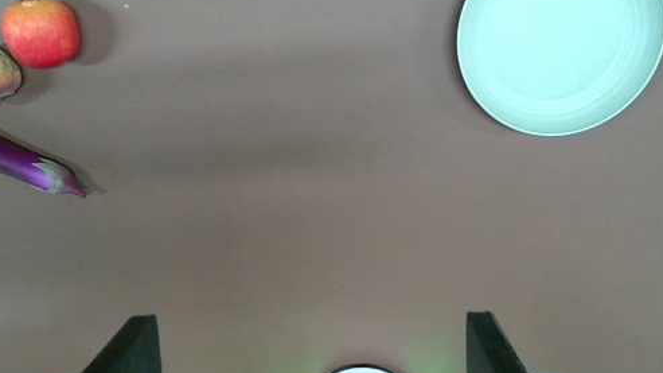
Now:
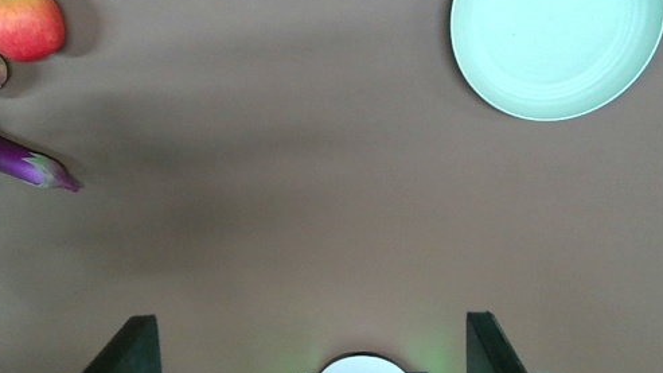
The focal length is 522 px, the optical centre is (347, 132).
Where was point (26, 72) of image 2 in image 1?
[39, 78]
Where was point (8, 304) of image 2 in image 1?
[11, 310]
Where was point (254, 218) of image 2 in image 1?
[260, 227]
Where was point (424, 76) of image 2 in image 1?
[430, 89]
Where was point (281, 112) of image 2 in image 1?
[289, 123]
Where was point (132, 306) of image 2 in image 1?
[133, 310]
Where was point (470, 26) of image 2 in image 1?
[475, 42]
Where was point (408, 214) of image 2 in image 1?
[411, 226]
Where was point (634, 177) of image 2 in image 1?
[634, 192]
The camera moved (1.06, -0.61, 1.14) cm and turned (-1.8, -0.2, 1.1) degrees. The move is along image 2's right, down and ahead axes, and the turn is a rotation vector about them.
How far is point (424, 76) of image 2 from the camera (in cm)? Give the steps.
In image 1: (430, 89)
Lens distortion: small
Corrected for the turn = (430, 89) rotated by (1.8, 0.2, -1.1) degrees = (431, 71)
Parallax in x = 431 - 424 = 7 px, too small to triangulate
Depth by eye ≈ 59.9 cm
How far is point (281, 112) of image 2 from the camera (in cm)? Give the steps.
In image 1: (289, 123)
Lens distortion: small
Corrected for the turn = (289, 123) rotated by (1.8, 0.2, -1.1) degrees = (290, 108)
Parallax in x = 290 - 281 = 9 px, too small to triangulate
Depth by eye ≈ 62.5 cm
